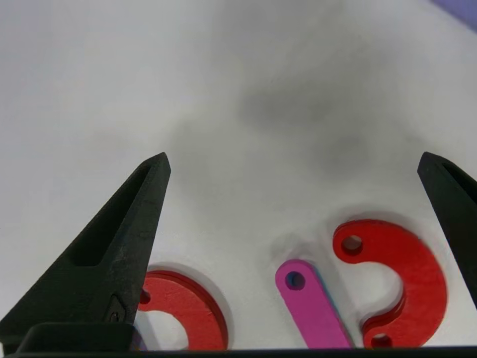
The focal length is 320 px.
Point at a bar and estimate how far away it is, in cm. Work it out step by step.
Location: (310, 304)
Endpoints: (292, 317), (330, 298)
Size in pixels = √((330 − 292)² + (317 − 298)²) = 42 px
Real size ≈ 2.1 cm
Depth = focal length × real size / size in pixels = 320 × 2.1 / 42 = 16.0 cm
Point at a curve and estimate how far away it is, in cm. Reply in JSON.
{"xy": [423, 285], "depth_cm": 14.4}
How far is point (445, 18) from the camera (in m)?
0.133
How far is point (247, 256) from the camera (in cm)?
16.6
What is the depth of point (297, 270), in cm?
15.1
